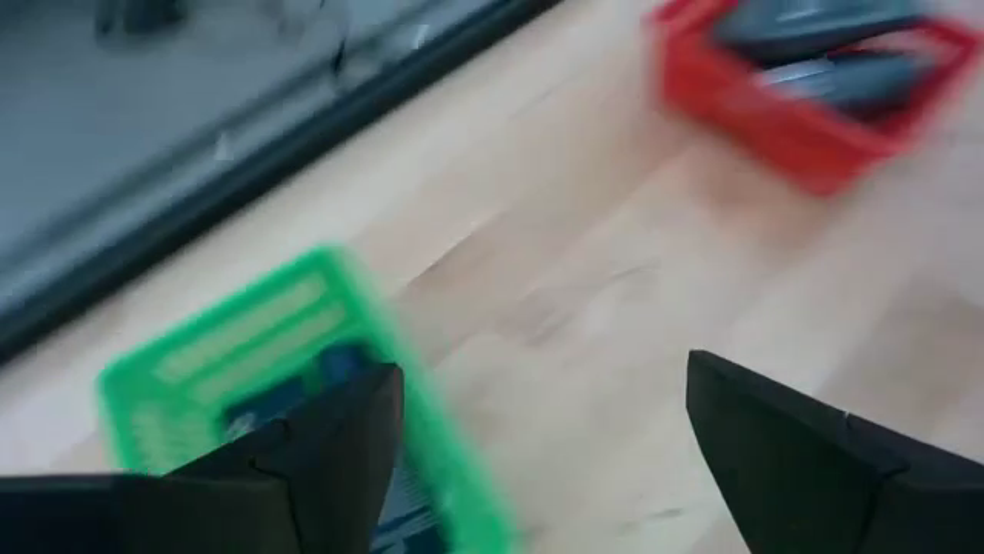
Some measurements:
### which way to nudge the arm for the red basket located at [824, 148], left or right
Hmm, right.

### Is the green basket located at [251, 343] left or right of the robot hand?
Left for the green basket located at [251, 343].

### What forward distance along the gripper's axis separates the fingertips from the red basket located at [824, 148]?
Approx. 7.2 inches.

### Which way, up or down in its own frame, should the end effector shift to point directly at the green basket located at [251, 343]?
Move the gripper down.

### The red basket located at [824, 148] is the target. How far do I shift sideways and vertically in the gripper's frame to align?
It's 6.6 inches right and 1.3 inches up.

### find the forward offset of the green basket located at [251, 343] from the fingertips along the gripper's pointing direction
I'd say 4.5 inches.

